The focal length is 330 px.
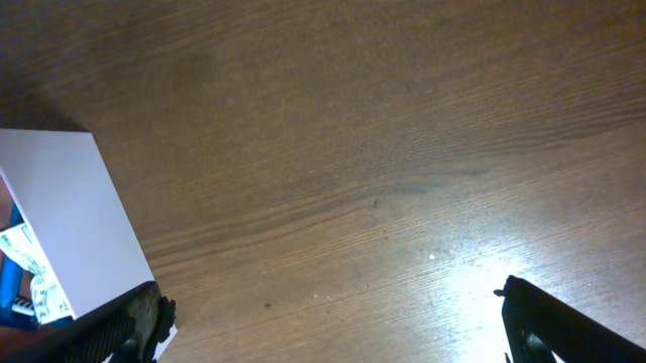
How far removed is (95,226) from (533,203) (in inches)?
14.20

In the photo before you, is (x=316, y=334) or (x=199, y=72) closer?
(x=199, y=72)

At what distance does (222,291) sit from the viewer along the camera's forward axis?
0.959 ft

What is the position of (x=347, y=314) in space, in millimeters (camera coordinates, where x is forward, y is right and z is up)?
(297, 25, -122)

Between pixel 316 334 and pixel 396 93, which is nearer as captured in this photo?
pixel 396 93

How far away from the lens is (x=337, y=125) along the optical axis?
0.912 ft

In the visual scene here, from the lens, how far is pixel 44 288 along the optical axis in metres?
0.26

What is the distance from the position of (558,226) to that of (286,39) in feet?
0.95

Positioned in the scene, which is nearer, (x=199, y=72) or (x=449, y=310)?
(x=199, y=72)

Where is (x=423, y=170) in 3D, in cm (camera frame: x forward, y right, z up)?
(28.4, 9.0, 0.8)

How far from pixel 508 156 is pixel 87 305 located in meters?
0.34

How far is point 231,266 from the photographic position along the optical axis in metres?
0.29

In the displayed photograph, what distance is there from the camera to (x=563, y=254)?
0.968 feet

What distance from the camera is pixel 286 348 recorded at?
0.30 m

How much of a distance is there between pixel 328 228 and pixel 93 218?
7.21 inches

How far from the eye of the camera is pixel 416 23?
27.1 centimetres

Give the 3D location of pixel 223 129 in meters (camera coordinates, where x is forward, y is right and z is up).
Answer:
(0.276, -0.081, 0.043)

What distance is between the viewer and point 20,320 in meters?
0.28

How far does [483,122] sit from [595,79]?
0.10 m

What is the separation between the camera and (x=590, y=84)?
0.913 feet

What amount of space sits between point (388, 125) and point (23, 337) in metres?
0.37
